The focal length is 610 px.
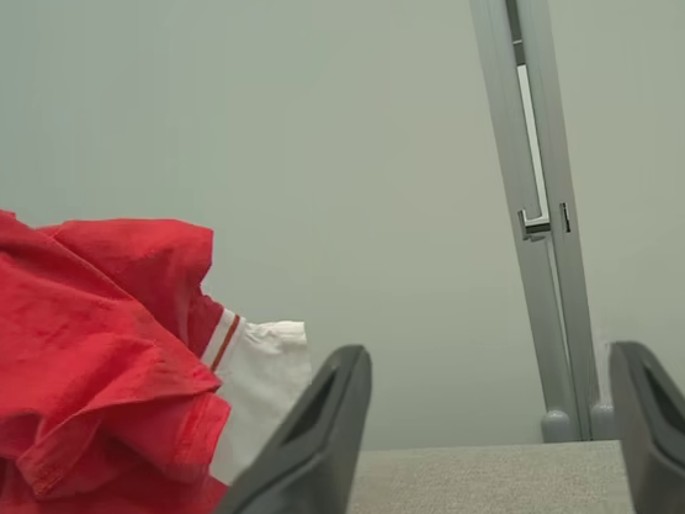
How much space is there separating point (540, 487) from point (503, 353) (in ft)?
1.080

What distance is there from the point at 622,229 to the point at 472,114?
199mm

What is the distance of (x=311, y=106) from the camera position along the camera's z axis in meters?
0.699

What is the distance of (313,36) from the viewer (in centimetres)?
67.7

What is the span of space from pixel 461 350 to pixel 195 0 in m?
0.485

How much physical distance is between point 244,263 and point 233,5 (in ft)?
0.940

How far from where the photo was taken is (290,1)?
2.222 ft

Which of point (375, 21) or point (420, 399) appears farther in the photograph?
point (420, 399)

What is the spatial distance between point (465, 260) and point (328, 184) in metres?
0.178

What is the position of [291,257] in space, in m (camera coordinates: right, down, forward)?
(-0.057, 0.001, 0.757)

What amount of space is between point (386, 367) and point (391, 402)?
0.050 m

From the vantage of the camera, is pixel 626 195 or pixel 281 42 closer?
pixel 626 195

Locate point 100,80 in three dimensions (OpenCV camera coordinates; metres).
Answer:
(-0.273, -0.202, 0.786)

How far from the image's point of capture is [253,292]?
789 millimetres

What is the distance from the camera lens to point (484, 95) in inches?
24.58

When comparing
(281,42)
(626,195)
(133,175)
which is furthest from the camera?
(133,175)

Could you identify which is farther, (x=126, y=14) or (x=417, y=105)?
(x=126, y=14)

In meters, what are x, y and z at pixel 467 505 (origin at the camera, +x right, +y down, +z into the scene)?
(0.079, 0.160, 0.370)

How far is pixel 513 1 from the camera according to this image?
0.593 meters

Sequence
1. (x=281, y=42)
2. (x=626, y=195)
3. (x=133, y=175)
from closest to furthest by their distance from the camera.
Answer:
1. (x=626, y=195)
2. (x=281, y=42)
3. (x=133, y=175)

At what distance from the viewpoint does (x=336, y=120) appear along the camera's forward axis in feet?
2.270

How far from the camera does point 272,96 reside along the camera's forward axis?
0.713 m

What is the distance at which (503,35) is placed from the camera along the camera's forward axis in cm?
60.1
